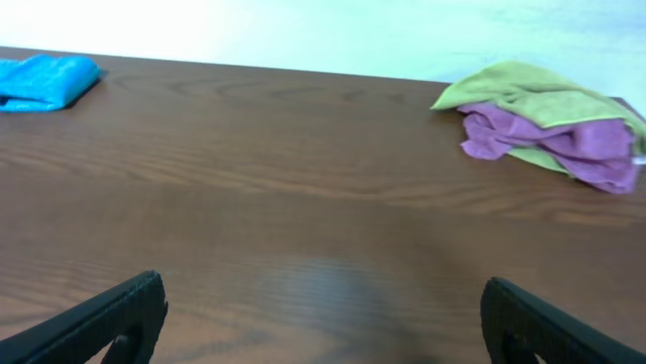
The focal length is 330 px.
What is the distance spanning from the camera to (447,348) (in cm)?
30.2

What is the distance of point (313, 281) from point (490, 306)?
0.883 feet

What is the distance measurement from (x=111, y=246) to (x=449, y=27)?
0.648 m

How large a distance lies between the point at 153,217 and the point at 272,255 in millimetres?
155

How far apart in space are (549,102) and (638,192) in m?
0.174

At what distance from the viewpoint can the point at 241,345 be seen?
29.8 cm

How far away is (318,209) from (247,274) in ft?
0.387

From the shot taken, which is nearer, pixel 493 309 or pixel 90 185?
pixel 493 309

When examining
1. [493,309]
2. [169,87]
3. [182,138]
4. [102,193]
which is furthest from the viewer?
[169,87]

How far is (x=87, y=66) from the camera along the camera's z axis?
1.931 feet

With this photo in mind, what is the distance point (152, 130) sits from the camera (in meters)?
0.512

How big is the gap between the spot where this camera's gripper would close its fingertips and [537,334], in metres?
0.053

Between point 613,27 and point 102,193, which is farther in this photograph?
point 613,27

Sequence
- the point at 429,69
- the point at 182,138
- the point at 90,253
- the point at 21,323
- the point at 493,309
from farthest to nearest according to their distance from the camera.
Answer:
the point at 429,69, the point at 182,138, the point at 90,253, the point at 21,323, the point at 493,309

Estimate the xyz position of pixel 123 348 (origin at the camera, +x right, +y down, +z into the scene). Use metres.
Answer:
(-0.050, 0.042, 0.082)

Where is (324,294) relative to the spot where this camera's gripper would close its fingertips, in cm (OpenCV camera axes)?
(0.5, 8.2, 24.0)

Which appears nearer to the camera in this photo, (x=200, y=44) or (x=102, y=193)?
(x=102, y=193)

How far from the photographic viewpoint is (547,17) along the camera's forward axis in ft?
1.905

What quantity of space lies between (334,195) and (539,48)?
51.4 centimetres

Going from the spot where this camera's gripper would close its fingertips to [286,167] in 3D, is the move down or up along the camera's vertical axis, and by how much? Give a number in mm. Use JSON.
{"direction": "up", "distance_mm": 53}

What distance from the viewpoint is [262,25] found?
2.124 ft

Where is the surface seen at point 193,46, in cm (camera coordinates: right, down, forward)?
(-27.0, -28.6, 69.2)

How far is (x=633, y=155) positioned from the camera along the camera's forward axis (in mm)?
451

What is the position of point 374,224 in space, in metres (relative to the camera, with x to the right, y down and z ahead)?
(0.067, 0.054, 0.400)

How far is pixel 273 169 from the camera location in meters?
0.462

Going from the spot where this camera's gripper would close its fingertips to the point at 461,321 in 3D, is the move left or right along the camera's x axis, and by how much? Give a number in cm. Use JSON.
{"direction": "right", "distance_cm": 14.0}

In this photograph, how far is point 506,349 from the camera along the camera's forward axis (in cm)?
8.3
